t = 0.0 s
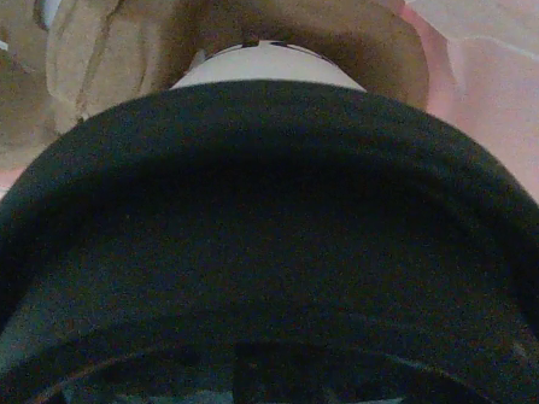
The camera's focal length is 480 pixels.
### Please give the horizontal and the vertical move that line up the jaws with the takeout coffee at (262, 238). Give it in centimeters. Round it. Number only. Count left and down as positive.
[0, -4]

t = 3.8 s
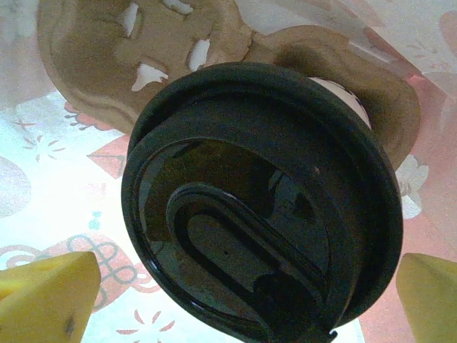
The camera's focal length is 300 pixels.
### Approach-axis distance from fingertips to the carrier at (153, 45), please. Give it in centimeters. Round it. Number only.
15

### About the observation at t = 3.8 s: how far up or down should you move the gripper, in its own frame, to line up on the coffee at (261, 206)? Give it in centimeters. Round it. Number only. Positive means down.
-2

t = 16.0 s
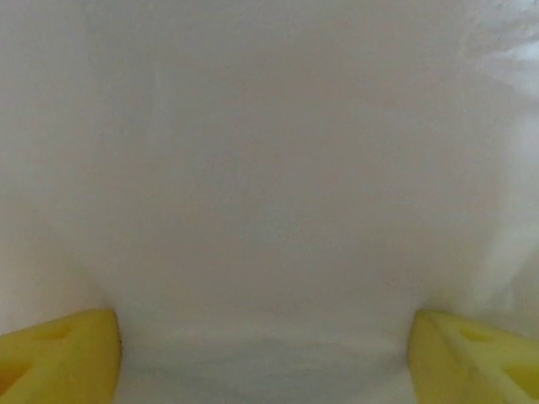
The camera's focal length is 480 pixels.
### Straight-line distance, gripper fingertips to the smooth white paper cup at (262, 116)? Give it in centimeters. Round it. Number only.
4

